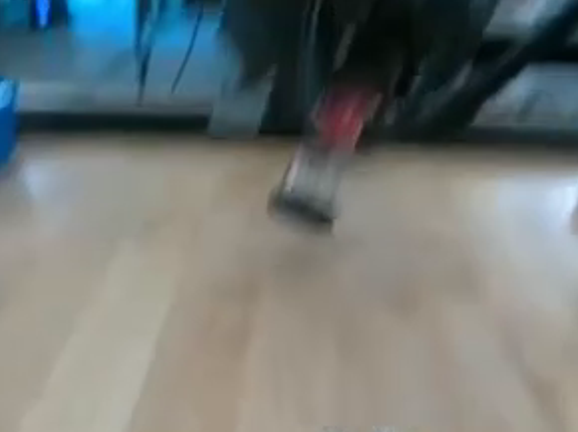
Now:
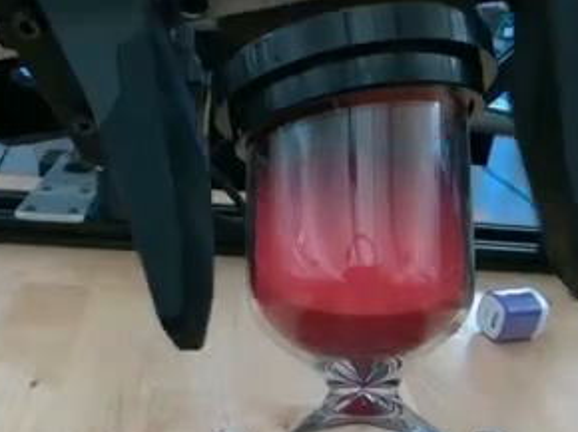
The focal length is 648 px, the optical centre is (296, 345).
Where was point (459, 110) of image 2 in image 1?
moved
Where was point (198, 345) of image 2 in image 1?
moved
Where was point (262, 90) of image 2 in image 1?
moved
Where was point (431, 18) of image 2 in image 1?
moved
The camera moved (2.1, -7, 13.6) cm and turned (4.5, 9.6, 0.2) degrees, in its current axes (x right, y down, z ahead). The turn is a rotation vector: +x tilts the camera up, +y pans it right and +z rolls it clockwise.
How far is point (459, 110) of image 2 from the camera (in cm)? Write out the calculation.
Same point in image 1: it moved, so can't triangulate
Estimated depth ≈ 9.4 cm
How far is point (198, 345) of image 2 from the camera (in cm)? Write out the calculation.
Same point in image 1: it moved, so can't triangulate
Estimated depth ≈ 10.3 cm
